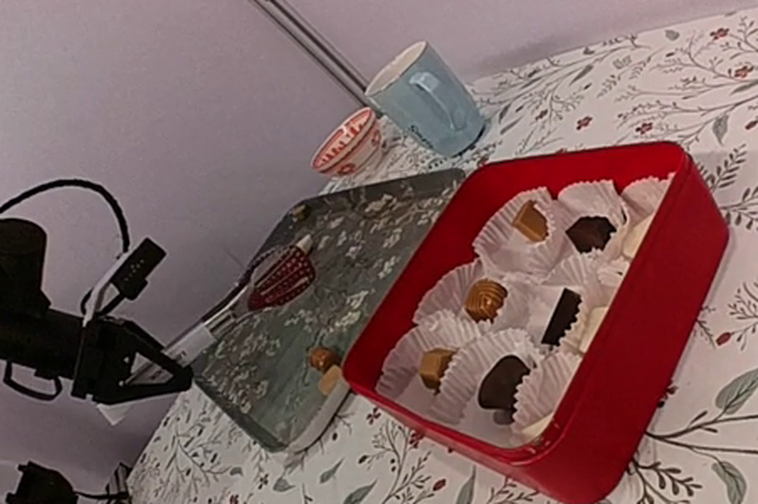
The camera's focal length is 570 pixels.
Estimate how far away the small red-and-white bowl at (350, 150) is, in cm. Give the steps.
Actual size ~ 9.4 cm
Opposite edges: (326, 175), (377, 124)
Size in the image = sqrt((377 - 326)**2 + (175 - 124)**2) = 72 px
Distance from the camera = focal length * actual size / size in the image = 570 * 9.4 / 72 = 74.4 cm
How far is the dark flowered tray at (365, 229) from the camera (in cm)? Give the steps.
Actual size ~ 30.8 cm
Opposite edges: (235, 419), (381, 183)
Size in the image = sqrt((381 - 235)**2 + (419 - 183)**2) = 278 px
Distance from the camera = focal length * actual size / size in the image = 570 * 30.8 / 278 = 63.2 cm
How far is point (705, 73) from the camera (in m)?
0.371
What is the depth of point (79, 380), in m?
0.411
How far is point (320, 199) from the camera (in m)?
0.774
